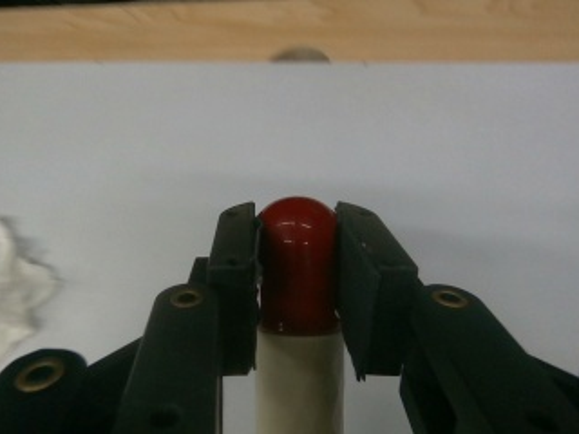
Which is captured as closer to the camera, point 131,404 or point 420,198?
point 131,404

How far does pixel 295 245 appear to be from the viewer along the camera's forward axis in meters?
0.090

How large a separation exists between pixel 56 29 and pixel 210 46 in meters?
0.165

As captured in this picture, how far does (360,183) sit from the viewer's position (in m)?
0.222

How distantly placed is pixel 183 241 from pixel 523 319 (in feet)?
0.554

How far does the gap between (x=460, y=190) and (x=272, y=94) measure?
130 millimetres

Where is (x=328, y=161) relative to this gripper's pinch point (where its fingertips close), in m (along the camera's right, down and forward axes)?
(0.023, -0.038, 0.118)

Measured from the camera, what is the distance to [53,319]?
0.664 feet

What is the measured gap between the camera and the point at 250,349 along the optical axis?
7.9 centimetres

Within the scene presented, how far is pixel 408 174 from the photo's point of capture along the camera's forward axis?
22.1 cm

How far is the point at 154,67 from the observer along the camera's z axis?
0.937 ft

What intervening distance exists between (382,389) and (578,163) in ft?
0.505

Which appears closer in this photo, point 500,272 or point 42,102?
point 500,272

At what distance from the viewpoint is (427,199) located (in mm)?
213

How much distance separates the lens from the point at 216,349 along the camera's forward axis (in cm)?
5.9

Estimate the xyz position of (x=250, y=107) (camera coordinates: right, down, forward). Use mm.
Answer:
(-26, -72, 257)

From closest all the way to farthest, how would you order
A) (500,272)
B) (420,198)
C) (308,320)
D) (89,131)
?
(308,320) < (500,272) < (420,198) < (89,131)

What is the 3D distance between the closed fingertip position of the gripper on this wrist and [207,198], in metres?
0.126

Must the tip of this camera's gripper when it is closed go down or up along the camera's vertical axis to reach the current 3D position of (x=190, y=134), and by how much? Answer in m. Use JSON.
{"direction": "up", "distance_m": 0.060}

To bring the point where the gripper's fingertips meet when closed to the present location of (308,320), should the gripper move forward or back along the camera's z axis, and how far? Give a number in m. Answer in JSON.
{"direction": "back", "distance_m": 0.023}

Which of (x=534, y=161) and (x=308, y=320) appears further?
(x=534, y=161)

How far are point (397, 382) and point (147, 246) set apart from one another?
14.5cm

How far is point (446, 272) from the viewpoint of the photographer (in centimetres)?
19.5

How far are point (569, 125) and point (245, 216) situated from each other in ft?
0.698

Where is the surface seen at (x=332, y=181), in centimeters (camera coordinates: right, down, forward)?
(2.3, -2.0, 22.4)

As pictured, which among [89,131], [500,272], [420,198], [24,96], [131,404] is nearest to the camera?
[131,404]

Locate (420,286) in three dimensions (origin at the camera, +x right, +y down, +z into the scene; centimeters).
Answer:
(2.5, 1.3, 7.7)
